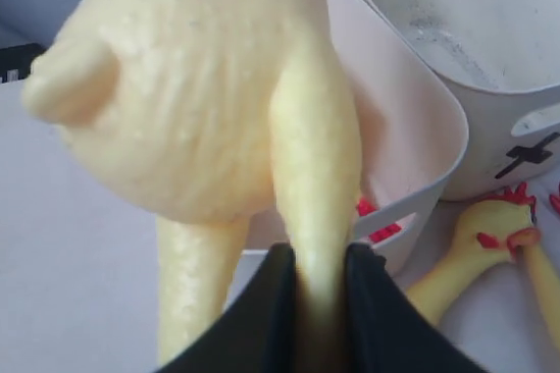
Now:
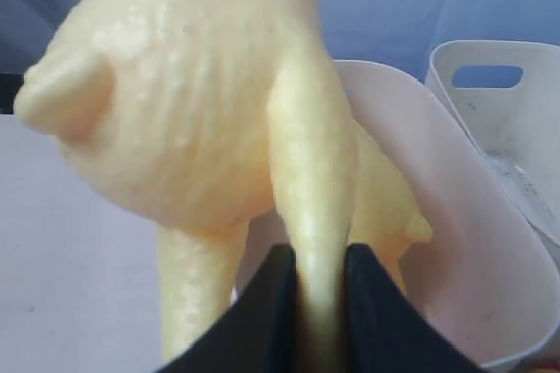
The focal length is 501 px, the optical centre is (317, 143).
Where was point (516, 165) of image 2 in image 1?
[441, 30]
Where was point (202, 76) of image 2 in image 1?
moved
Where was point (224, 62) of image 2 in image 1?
moved
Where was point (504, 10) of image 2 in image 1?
out of view
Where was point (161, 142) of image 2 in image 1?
moved
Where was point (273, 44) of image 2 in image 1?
moved
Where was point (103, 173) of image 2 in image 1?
moved
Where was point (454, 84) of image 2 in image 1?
out of view
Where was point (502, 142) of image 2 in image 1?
[423, 10]
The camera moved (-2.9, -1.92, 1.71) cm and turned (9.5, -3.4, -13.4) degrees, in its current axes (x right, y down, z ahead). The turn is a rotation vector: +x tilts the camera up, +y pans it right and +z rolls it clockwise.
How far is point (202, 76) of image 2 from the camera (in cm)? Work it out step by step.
Same point in image 1: it moved, so can't triangulate
Estimated depth: about 10.7 cm
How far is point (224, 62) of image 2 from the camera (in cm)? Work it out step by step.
Same point in image 1: it moved, so can't triangulate
Estimated depth: about 10.8 cm
